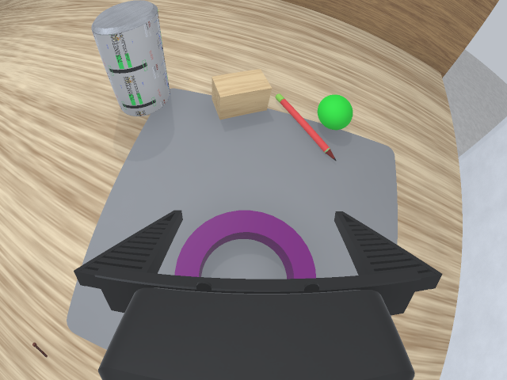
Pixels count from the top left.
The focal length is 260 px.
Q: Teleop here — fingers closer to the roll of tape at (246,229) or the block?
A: the roll of tape
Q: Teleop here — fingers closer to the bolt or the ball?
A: the ball
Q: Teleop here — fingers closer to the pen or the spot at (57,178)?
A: the pen
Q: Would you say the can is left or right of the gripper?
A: left
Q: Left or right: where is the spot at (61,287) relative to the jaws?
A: left
